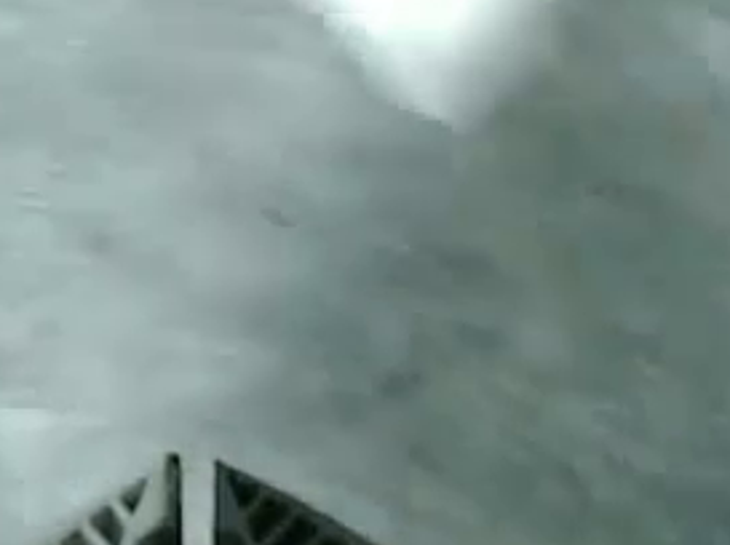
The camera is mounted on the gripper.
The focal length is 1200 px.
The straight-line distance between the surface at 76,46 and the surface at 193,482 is 6.8 centimeters.
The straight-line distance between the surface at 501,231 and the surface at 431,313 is 1.5 centimeters.
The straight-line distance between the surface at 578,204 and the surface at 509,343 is 2.2 centimeters.
